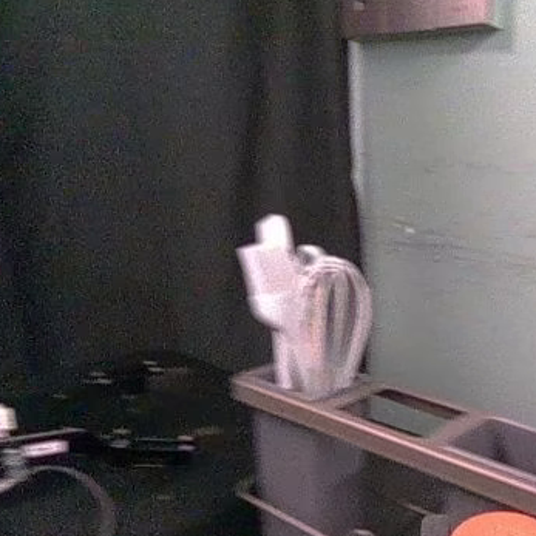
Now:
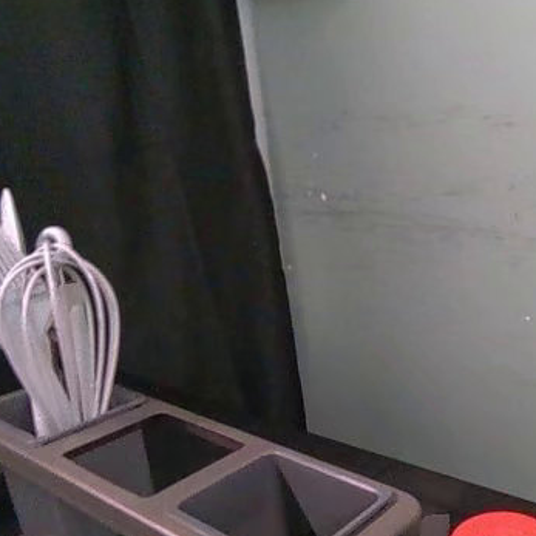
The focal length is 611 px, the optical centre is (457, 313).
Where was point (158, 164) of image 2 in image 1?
[271, 192]
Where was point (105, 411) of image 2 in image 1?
[350, 384]
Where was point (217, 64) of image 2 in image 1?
[330, 109]
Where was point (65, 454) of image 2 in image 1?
[338, 409]
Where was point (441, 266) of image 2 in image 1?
[514, 299]
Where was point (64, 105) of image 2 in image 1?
[204, 138]
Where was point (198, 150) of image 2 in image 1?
[306, 182]
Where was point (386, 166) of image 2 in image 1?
[473, 208]
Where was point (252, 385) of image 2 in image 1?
hidden
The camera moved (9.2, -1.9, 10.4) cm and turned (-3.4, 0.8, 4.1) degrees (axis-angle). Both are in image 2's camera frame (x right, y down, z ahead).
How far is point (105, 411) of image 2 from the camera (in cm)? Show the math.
Match in image 1: (350, 384)
Lens distortion: small
With the camera's turn undone = (350, 384) rotated by (3.4, -0.8, -4.1) degrees = (346, 355)
Disparity in x = 346 - 105 = 241 px
Pixels from centre = 346 - 457 = -111 px
Depth = (focal length * move right - pixels from centre * move ahead) / disparity = (611 * 9.2 - (-111) * 10.4) / 241 = (5621.2 - (-1154.4)) / 241 = 6775.6 / 241 = 28.1 cm
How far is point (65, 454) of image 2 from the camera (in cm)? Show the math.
Match in image 1: (338, 409)
Lens distortion: small
With the camera's turn undone = (338, 409) rotated by (3.4, -0.8, -4.1) degrees = (336, 381)
Disparity in x = 336 - 65 = 271 px
Pixels from centre = 336 - 457 = -121 px
Depth = (focal length * move right - pixels from centre * move ahead) / disparity = (611 * 9.2 - (-121) * 10.4) / 271 = (5621.2 - (-1258.4)) / 271 = 6879.6 / 271 = 25.4 cm
